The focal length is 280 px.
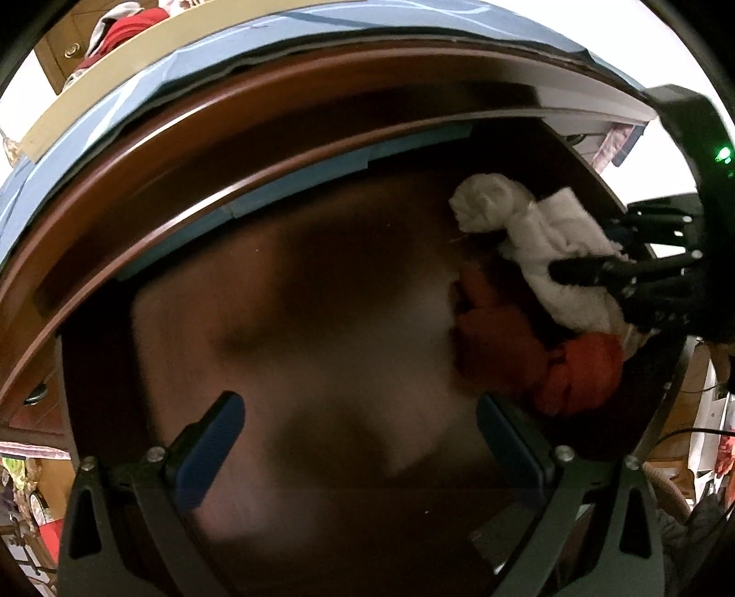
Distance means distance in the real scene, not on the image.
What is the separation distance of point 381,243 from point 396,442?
5.71 inches

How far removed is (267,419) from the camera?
0.172 m

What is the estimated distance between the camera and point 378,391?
17.9 centimetres

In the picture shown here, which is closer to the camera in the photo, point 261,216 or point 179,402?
point 179,402

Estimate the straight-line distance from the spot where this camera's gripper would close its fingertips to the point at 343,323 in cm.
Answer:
6.9

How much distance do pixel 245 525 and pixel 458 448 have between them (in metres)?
0.163

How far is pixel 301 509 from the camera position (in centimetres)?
15.6

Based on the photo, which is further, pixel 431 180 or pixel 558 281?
pixel 431 180

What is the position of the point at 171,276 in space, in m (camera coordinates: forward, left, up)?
(0.203, 0.163, 0.033)

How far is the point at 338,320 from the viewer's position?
19.2cm

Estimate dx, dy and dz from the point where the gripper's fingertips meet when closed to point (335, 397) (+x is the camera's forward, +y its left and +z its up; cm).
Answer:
(4.7, 1.6, -1.9)

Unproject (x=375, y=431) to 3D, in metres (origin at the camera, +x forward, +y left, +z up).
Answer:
(0.172, -0.010, -0.076)

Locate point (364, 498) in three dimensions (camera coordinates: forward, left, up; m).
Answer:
(0.159, -0.003, -0.122)

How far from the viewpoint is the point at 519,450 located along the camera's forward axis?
6.9 cm

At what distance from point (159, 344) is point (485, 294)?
0.257 metres

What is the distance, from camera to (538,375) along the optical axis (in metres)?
0.159

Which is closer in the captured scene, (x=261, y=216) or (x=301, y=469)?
(x=301, y=469)

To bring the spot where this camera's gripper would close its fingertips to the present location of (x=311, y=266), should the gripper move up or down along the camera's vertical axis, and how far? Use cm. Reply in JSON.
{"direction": "up", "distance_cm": 7.0}

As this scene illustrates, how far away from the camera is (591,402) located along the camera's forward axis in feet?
0.449

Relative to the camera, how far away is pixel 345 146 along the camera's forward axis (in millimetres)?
111

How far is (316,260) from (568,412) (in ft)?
0.714

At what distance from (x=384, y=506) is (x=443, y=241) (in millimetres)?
202

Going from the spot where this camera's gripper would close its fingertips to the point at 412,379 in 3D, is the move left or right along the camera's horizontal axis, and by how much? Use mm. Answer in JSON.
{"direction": "right", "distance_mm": 35}

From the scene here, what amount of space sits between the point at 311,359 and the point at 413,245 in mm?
114

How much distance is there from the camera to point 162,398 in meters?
0.172
